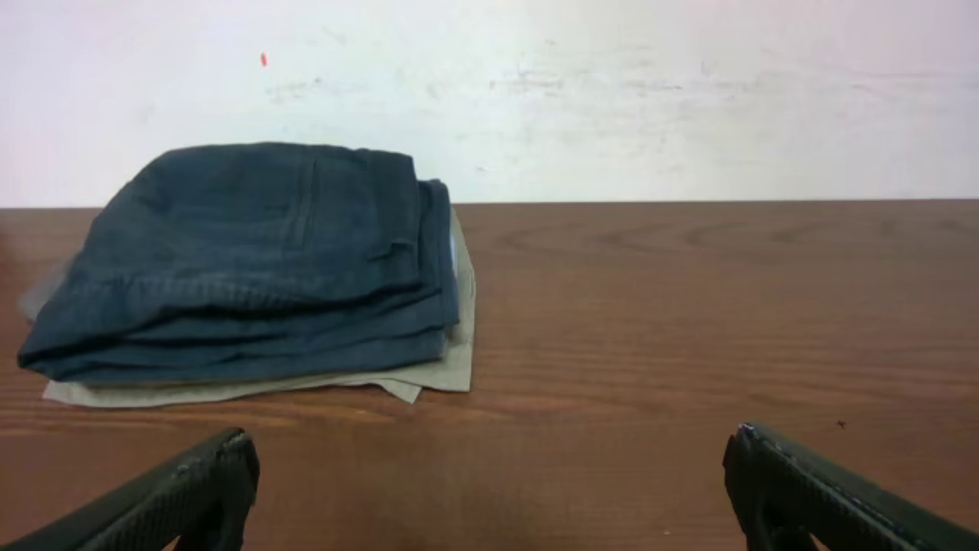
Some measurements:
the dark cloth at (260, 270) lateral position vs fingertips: Left 15 centimetres.
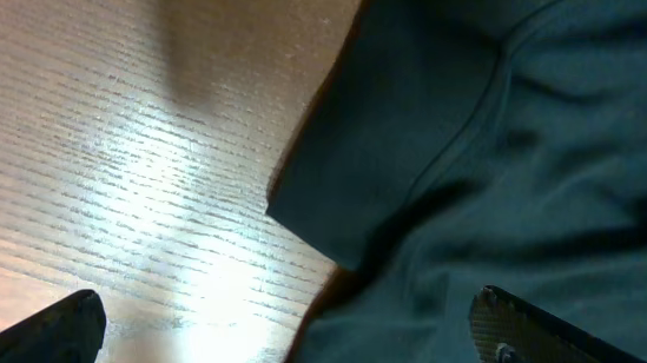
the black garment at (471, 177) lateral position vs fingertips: Right 9 centimetres.
